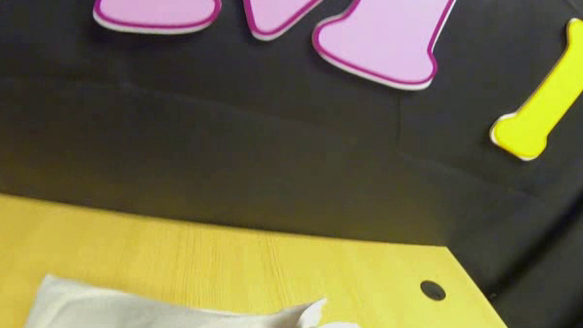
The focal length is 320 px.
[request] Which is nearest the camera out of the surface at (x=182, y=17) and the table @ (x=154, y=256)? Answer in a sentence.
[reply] In the comparison between the surface at (x=182, y=17) and the table @ (x=154, y=256), the closer to the camera is the surface at (x=182, y=17).
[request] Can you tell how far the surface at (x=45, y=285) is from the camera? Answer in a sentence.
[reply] In this image, the depth of the surface at (x=45, y=285) is roughly 26.0 cm.
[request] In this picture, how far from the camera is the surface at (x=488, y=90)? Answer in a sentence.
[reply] Measured from the camera, the surface at (x=488, y=90) is 34.5 cm away.
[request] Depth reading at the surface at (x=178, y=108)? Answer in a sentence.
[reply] The photo places the surface at (x=178, y=108) at a depth of 31.5 cm.
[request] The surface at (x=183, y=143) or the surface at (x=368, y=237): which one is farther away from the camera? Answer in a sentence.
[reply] Of the surface at (x=183, y=143) and the surface at (x=368, y=237), the one sitting further away is the surface at (x=368, y=237).
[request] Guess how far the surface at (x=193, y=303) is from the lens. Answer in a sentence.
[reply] The camera sees the surface at (x=193, y=303) at a depth of 34.0 cm.
